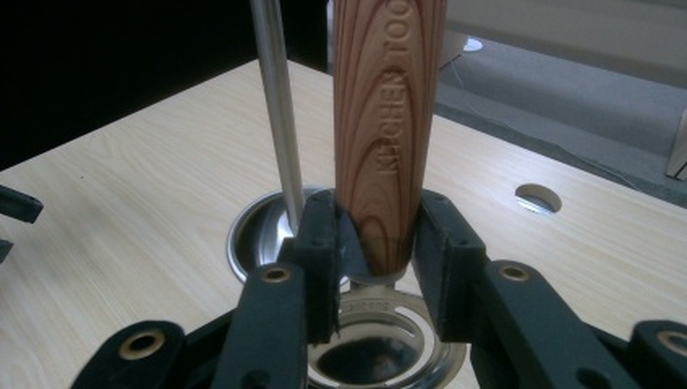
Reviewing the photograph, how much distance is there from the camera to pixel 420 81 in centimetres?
7.9

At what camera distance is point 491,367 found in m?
0.068

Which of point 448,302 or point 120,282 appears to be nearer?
point 448,302

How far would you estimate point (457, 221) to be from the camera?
8.5 centimetres

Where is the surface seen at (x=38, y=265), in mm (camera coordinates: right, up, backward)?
(-303, -70, -347)

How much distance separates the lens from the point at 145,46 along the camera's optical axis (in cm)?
104.2

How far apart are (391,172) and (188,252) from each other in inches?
12.68

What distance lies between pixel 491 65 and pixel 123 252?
2158mm

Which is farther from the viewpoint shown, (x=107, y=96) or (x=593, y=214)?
(x=107, y=96)

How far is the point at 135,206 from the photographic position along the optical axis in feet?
1.310

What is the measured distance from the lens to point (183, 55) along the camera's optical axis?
3.767ft

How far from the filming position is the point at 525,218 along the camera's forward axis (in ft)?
1.245

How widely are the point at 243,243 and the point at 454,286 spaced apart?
0.308 m

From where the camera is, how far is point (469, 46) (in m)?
2.183

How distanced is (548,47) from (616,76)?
2.871 ft

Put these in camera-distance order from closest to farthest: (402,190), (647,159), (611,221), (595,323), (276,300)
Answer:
(276,300), (402,190), (595,323), (611,221), (647,159)

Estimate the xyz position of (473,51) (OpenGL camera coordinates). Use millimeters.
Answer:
(811, 886, -2171)

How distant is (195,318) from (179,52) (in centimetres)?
107.7

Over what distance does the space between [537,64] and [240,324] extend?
2.437 metres

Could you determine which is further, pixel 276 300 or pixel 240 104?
pixel 240 104

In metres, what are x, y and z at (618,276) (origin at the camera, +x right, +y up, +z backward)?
(0.258, -0.077, -0.328)

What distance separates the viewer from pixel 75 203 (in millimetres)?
404

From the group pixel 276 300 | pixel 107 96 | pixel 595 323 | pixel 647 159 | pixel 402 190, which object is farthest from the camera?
pixel 647 159
